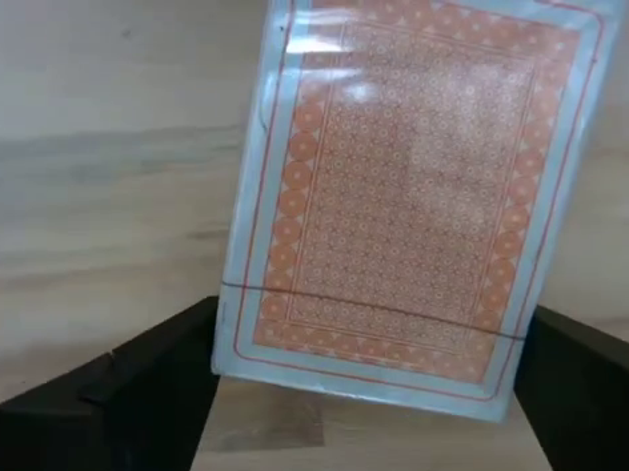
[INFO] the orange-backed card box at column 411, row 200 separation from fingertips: 0.037 m
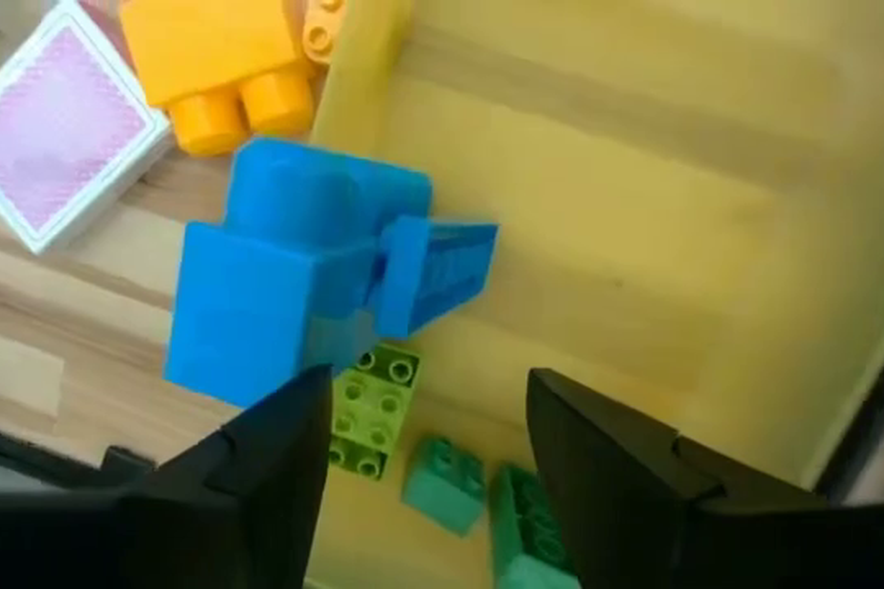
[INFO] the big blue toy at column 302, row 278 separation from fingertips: 0.035 m
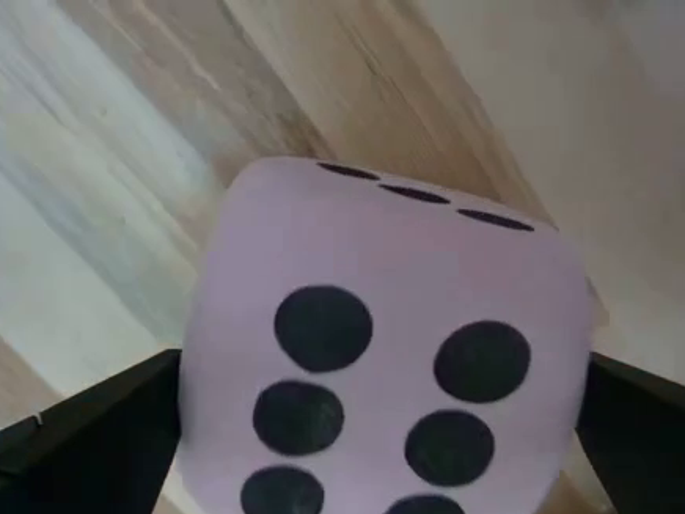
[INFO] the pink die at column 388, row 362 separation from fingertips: 0.023 m
